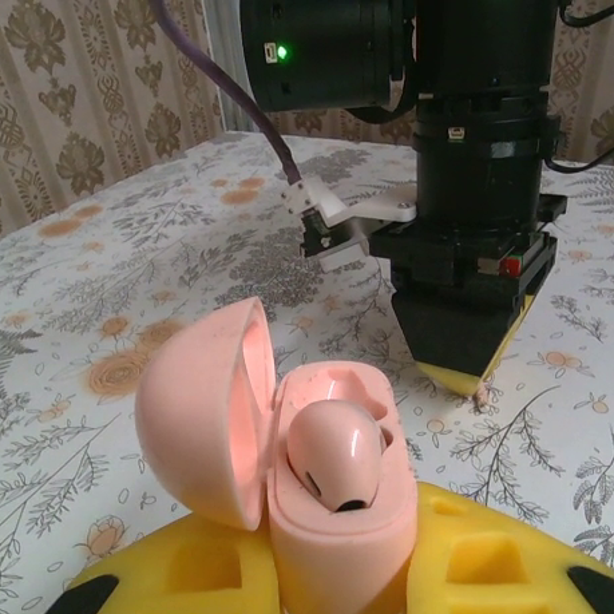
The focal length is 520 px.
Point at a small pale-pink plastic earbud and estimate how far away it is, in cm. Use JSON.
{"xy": [335, 440], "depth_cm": 6.6}
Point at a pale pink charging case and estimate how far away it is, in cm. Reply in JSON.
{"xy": [213, 418], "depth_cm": 6.1}
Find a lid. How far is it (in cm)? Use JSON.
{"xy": [208, 387], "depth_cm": 6.4}
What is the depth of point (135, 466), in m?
0.265
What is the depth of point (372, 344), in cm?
33.4
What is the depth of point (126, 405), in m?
0.301
